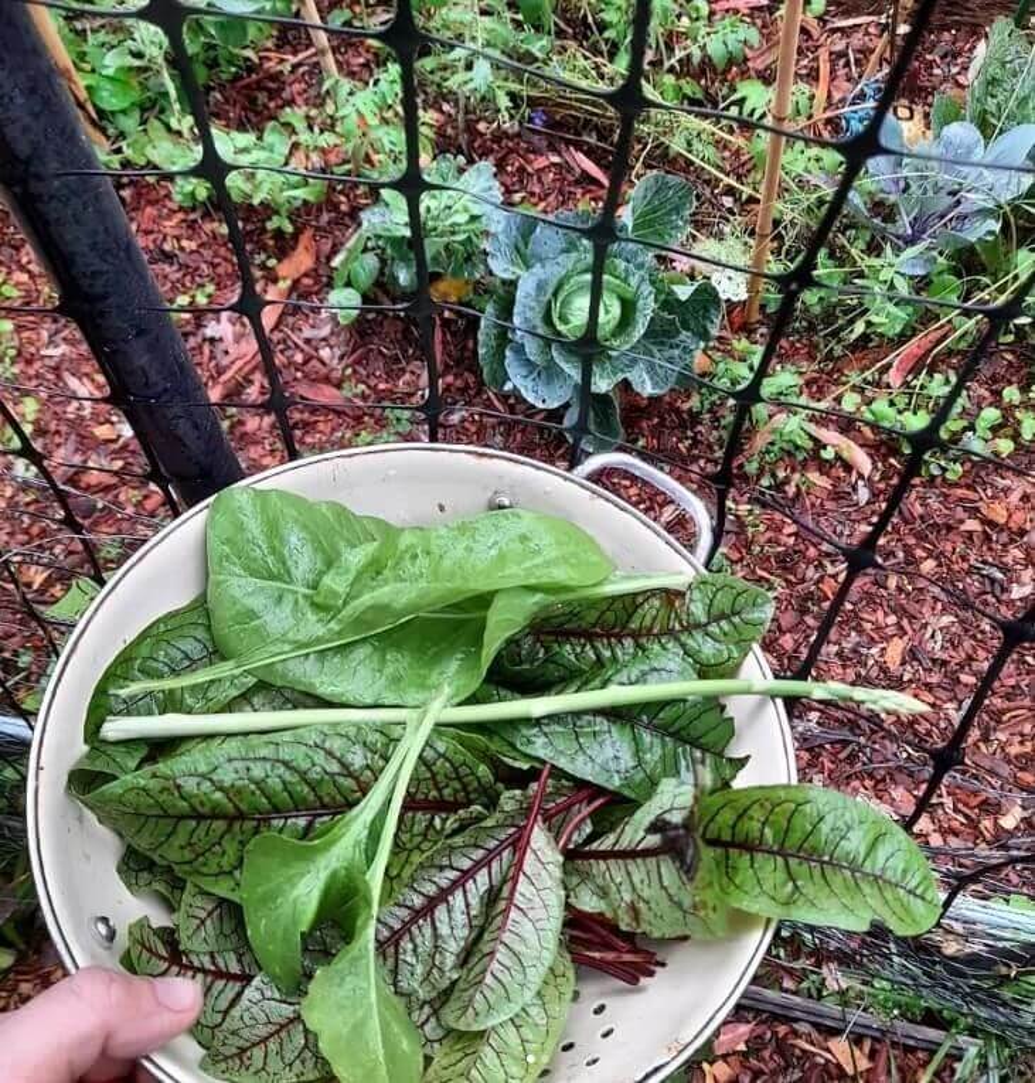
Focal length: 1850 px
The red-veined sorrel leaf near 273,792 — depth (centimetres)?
The estimated depth of the red-veined sorrel leaf near 273,792 from the camera is 58.7 centimetres.
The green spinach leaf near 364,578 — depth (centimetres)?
The estimated depth of the green spinach leaf near 364,578 from the camera is 61.2 centimetres.
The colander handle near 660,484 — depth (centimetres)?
The estimated depth of the colander handle near 660,484 from the camera is 64.7 centimetres.
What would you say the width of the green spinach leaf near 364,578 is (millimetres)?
The estimated width of the green spinach leaf near 364,578 is 65 millimetres.
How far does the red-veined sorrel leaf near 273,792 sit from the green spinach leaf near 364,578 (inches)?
The estimated distance from the red-veined sorrel leaf near 273,792 to the green spinach leaf near 364,578 is 3.0 inches.
